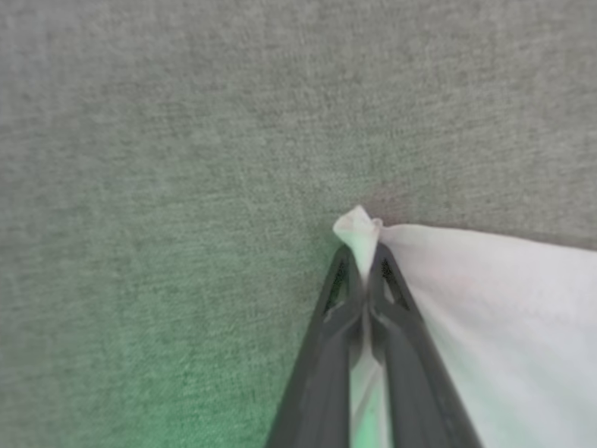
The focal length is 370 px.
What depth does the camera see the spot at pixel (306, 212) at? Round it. 10 cm or so.
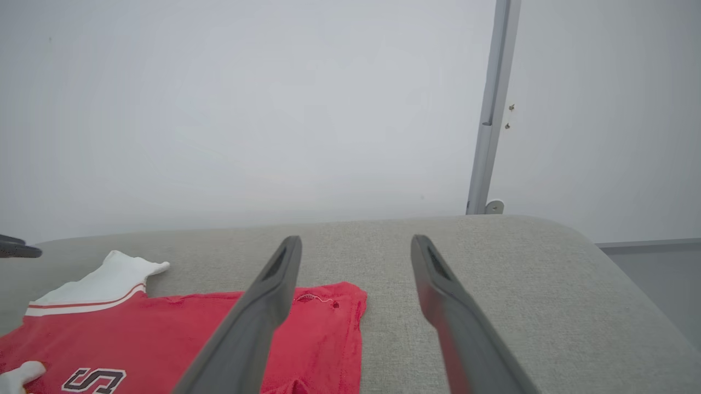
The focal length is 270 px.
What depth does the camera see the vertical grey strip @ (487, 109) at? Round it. 54 cm or so.
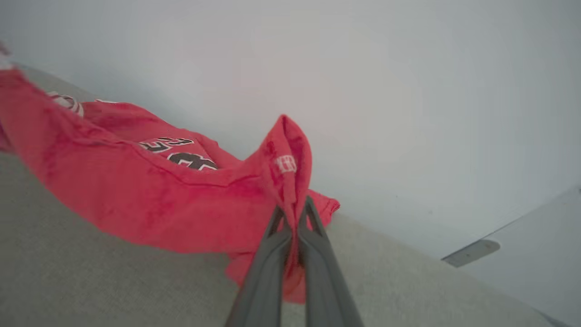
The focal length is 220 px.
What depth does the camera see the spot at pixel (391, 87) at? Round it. 28 cm or so.
